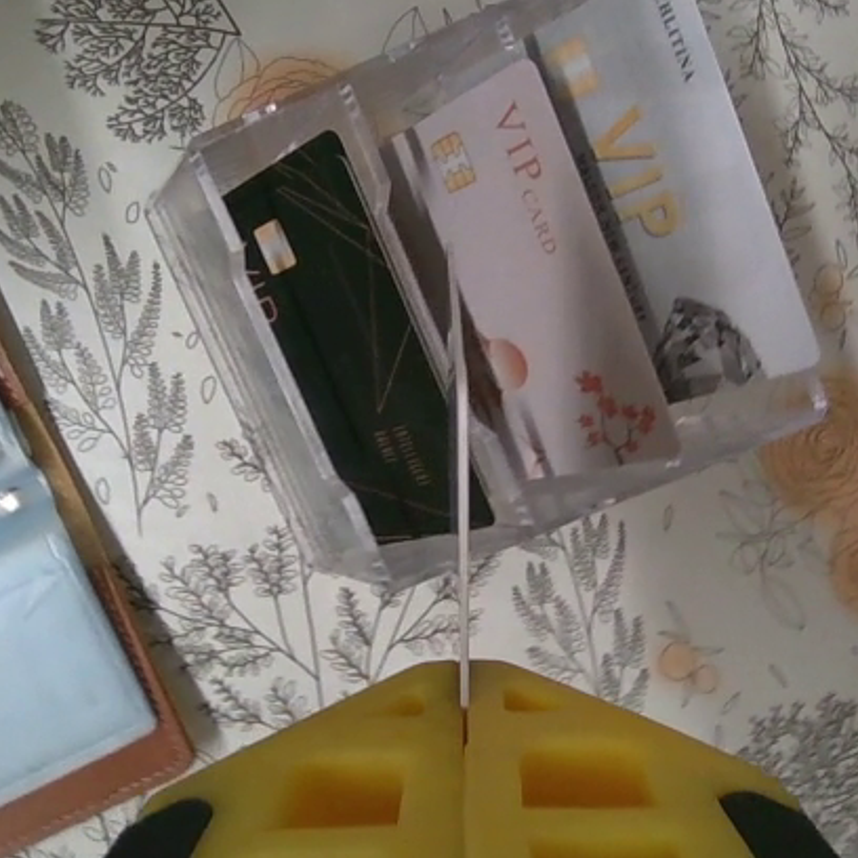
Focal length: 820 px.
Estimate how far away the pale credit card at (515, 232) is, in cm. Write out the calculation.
Actual span ≈ 8.4 cm
Edges: (462, 97), (608, 466)
Span in the image = √((608 - 462)² + (466 - 97)²) = 397 px
Distance = focal length × actual span / span in the image = 820 × 8.4 / 397 = 17.4 cm
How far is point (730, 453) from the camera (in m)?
0.172
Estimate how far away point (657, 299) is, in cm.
17.8
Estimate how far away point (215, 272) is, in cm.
19.3
